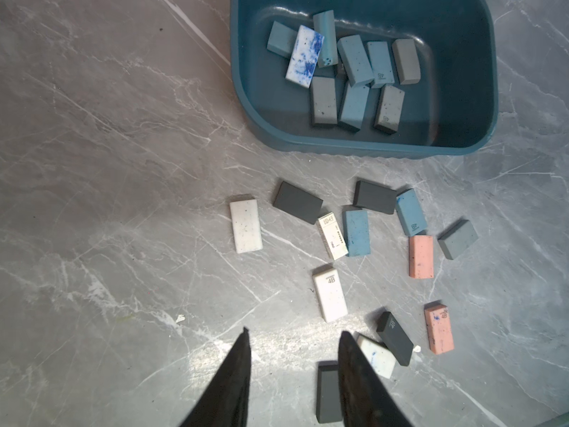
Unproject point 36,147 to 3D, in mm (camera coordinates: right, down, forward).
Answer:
(-199, -50, 203)

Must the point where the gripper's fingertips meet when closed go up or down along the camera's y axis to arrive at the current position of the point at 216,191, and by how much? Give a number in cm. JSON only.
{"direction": "up", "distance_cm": 6.9}

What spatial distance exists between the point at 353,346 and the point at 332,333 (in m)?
0.18

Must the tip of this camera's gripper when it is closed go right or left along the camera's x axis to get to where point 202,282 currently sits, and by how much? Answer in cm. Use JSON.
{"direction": "left", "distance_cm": 7.8}

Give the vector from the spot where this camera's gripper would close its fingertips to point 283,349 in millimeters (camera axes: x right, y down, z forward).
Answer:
(-5, 73, 137)

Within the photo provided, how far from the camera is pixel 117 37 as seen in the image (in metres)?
0.22

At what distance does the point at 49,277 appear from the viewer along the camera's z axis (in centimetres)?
20.1

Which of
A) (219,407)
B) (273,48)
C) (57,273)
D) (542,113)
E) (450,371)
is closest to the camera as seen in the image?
(219,407)

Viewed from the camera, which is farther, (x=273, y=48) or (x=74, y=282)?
(x=273, y=48)

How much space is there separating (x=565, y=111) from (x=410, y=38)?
0.27 m

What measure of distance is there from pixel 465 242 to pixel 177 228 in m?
0.31

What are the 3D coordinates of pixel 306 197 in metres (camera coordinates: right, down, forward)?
(0.021, -0.015, 0.233)

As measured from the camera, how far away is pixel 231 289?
0.23m

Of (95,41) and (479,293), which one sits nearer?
(95,41)

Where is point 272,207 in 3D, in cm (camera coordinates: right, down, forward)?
(-1.1, -0.5, 23.6)

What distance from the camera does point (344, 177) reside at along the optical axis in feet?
0.83

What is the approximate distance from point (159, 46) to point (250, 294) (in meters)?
0.23

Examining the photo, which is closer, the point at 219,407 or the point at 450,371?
the point at 219,407

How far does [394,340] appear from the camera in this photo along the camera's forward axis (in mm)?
238

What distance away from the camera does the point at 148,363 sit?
211 mm

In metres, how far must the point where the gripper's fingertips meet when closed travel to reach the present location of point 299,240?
0.15

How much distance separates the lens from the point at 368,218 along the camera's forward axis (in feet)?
0.84

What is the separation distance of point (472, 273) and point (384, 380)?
15.9cm

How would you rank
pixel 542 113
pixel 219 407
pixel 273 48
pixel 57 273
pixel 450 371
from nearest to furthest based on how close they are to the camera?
pixel 219 407, pixel 57 273, pixel 273 48, pixel 450 371, pixel 542 113

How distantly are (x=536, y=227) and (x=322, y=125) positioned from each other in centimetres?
32.0

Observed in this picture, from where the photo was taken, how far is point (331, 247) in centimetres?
23.3

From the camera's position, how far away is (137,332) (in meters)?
0.21
